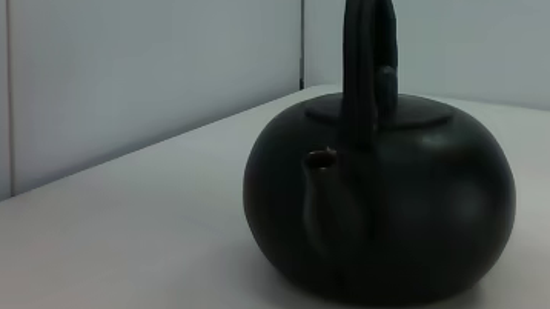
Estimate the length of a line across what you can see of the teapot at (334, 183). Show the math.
Physical size ~ 11.4 cm
Opposite edges: (255, 239), (449, 104)
Size in pixels = sqrt((449 - 255)**2 + (239 - 104)**2) = 236 px
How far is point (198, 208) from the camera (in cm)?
59.4
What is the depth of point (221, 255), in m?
0.517
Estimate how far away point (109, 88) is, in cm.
71.1
